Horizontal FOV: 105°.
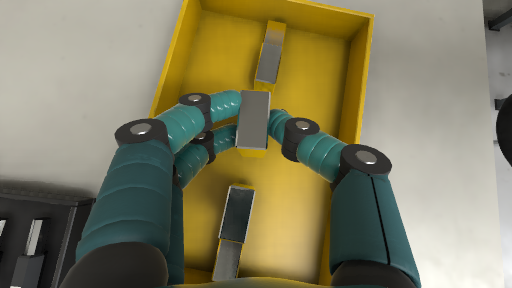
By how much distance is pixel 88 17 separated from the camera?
19.4 cm

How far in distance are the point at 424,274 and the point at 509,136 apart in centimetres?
70.5

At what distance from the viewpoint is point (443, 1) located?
0.700 ft

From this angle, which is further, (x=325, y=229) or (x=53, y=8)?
(x=53, y=8)

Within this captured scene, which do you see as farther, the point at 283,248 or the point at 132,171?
the point at 283,248

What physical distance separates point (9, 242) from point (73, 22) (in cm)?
20.2

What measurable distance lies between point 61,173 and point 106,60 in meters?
0.110

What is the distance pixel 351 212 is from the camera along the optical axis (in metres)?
0.062

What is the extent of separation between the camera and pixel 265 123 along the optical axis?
111mm

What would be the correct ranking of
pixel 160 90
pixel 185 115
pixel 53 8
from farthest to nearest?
pixel 53 8 → pixel 160 90 → pixel 185 115

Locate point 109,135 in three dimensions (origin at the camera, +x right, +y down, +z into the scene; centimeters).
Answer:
(-13.2, -0.8, 17.7)

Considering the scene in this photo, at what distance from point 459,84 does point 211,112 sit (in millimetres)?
252

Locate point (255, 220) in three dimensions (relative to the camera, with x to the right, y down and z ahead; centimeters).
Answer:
(0.0, 6.5, 16.7)

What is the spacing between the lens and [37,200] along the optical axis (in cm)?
14.8

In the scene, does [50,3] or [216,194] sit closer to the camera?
[216,194]

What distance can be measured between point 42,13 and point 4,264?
22.7cm

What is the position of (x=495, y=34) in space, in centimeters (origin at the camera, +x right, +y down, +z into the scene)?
(151.2, -69.1, 123.9)

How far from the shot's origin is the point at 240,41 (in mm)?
192

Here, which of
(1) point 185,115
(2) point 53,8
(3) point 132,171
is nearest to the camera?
(3) point 132,171

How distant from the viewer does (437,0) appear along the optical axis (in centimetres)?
21.3

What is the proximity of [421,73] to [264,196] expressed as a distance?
0.657ft

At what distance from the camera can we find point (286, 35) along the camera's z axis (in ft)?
0.640

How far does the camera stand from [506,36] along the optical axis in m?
1.240
